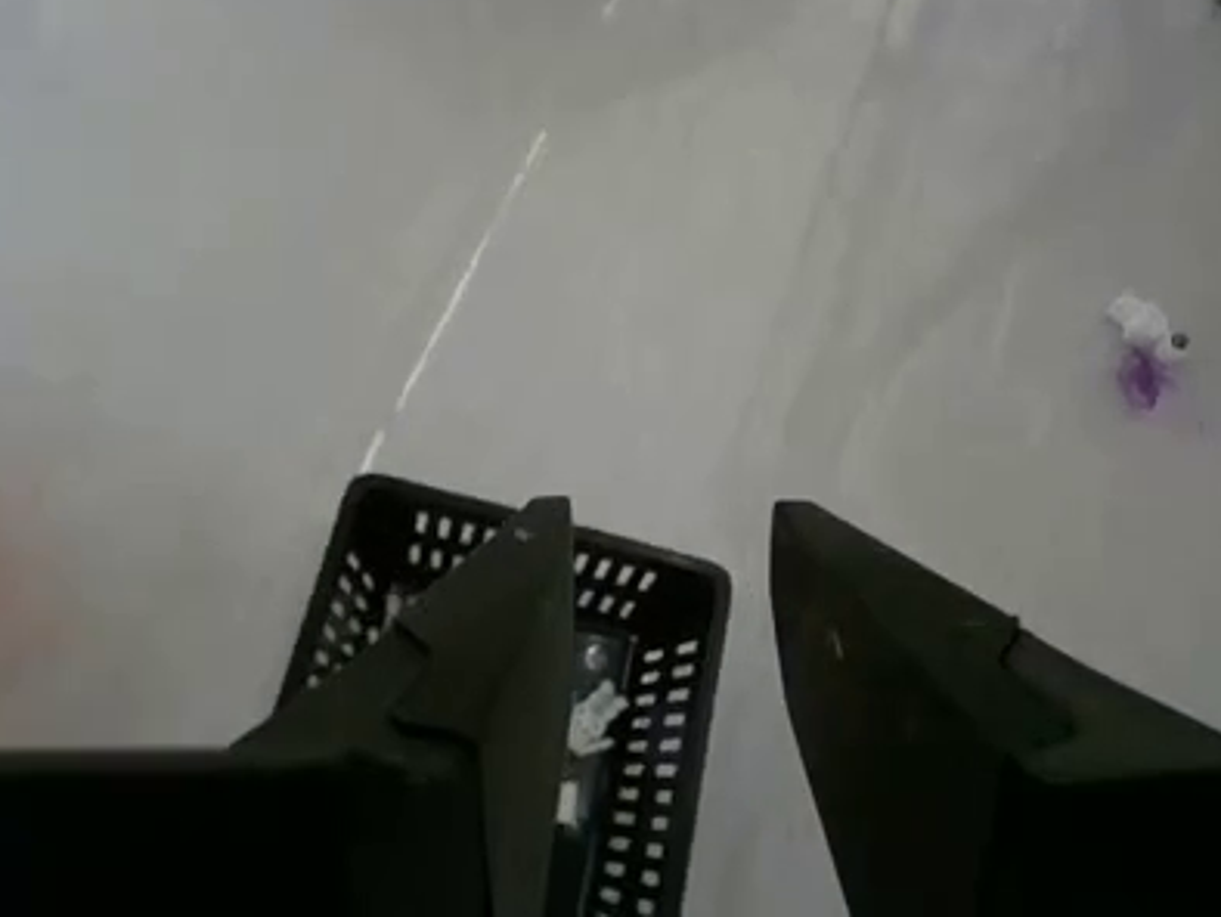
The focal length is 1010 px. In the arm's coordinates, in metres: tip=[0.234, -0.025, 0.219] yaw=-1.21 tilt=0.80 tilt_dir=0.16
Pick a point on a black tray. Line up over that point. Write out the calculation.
Black tray: pixel (667, 614)
Spot straight below the gripper: (475, 733)
Gap right in the image ≈ 0.054 m
Gap up in the image ≈ 0.033 m
Image right, in the arm's axes = (cos(yaw), sin(yaw)) = (cos(-1.21), sin(-1.21)) = (0.353, -0.936)
Image up, in the arm's axes = (-sin(yaw), cos(yaw)) = (0.936, 0.353)
Move = gap right × image right + gap up × image up = 0.054 × (0.353, -0.936) + 0.033 × (0.936, 0.353) = (0.050, -0.039) m
Target = tip + move = (0.234, -0.025) + (0.050, -0.039) = (0.284, -0.064) m
Distance to move = √(0.050² + (-0.039)²) = 0.063 m
Already lined up (within 0.02 m)? 0.063 ≥ 0.02, so no
